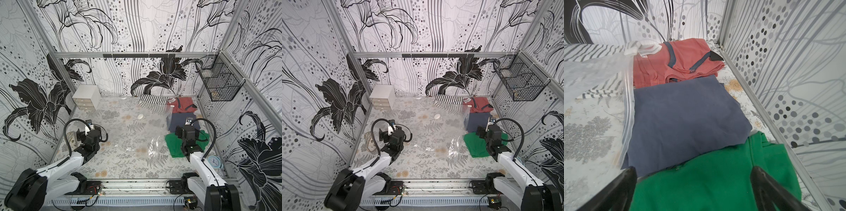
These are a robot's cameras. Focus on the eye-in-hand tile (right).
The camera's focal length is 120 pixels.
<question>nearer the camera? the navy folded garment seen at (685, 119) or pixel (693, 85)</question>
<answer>The navy folded garment seen at (685, 119)</answer>
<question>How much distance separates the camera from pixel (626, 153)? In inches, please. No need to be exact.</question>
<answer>~8 in</answer>
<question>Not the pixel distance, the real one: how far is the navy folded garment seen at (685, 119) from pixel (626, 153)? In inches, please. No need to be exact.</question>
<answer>~5 in</answer>
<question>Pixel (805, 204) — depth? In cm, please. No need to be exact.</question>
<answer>~22 cm</answer>
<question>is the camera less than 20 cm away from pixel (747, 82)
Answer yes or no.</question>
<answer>No</answer>
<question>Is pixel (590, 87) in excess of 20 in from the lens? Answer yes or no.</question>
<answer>No</answer>
